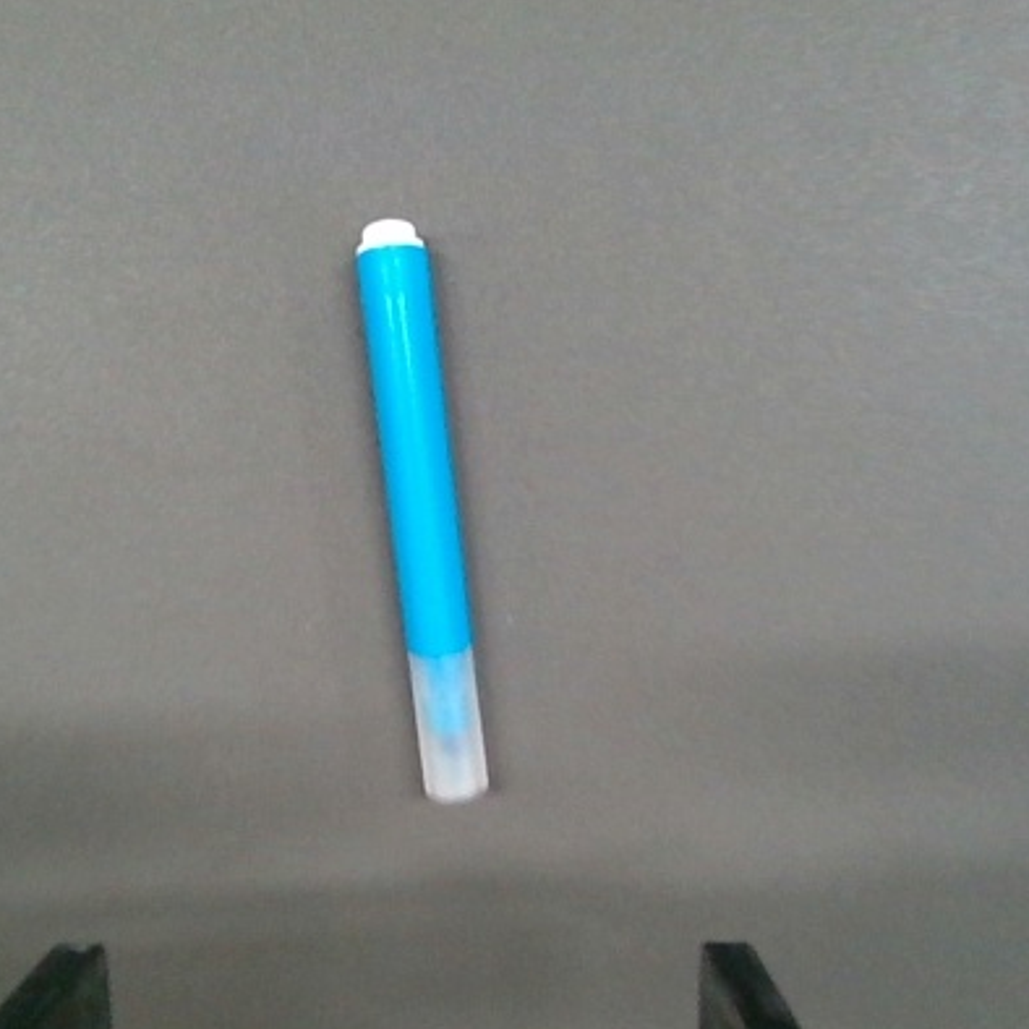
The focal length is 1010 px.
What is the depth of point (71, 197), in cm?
22.8
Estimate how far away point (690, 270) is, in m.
0.230
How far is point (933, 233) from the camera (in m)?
0.228
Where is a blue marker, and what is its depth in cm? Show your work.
Position in the image: (395, 272)
Edge pixels: (388, 219), (456, 800)
Apparent size = sqrt((456 - 388)^2 + (800 - 219)^2) = 585 px
Actual size ≈ 13.4 cm
Distance from the camera = focal length * actual size / apparent size = 1010 * 13.4 / 585 = 23.1 cm
